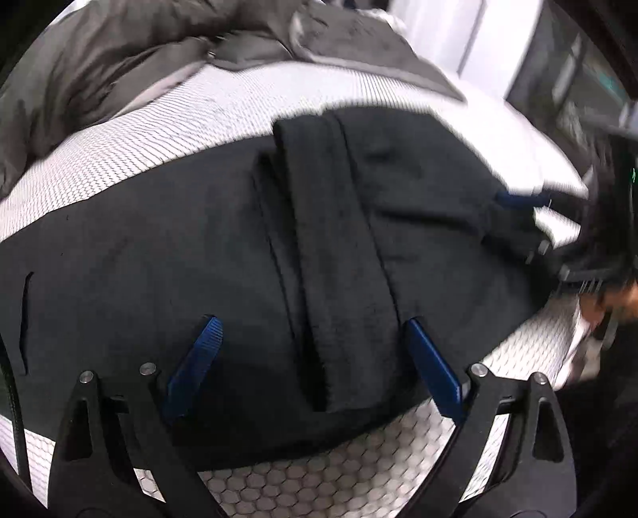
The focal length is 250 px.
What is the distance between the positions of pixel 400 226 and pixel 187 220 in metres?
0.135

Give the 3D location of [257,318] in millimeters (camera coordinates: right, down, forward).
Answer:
(-26, 31, 112)

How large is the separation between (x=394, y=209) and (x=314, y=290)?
73 millimetres

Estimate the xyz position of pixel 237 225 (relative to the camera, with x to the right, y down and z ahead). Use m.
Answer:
(-0.047, -0.017, 0.146)

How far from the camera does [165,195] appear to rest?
0.155 meters

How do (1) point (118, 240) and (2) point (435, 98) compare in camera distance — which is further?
(2) point (435, 98)

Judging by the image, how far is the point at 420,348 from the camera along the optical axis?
8.6cm

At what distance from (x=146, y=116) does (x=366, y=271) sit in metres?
0.384

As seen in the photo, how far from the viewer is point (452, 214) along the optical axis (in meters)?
0.147

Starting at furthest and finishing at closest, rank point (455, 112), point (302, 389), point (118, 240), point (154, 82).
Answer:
point (455, 112) → point (154, 82) → point (118, 240) → point (302, 389)

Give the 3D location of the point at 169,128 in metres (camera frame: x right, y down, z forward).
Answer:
(-0.184, -0.159, 0.246)

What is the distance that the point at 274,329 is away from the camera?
10.9 cm

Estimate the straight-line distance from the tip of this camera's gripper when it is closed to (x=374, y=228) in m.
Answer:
0.061

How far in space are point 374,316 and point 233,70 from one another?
517 millimetres

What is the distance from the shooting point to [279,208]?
151mm

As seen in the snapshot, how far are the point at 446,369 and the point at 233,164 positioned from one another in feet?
0.619

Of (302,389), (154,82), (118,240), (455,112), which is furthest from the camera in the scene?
(455,112)

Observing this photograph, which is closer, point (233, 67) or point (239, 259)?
point (239, 259)

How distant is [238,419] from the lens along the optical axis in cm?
8.7

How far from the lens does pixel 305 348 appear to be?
4.16 inches

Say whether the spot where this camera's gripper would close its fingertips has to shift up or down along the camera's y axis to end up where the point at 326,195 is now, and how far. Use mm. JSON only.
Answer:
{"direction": "up", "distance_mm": 67}

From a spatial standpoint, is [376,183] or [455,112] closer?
[376,183]

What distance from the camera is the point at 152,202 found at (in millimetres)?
150

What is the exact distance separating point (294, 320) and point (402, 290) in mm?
56

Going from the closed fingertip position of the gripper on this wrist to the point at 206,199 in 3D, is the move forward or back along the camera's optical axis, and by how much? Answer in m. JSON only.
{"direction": "forward", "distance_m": 0.025}

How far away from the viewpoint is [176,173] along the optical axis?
0.551ft

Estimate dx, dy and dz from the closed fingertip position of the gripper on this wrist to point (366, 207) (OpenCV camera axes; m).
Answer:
(0.033, -0.062, 0.014)
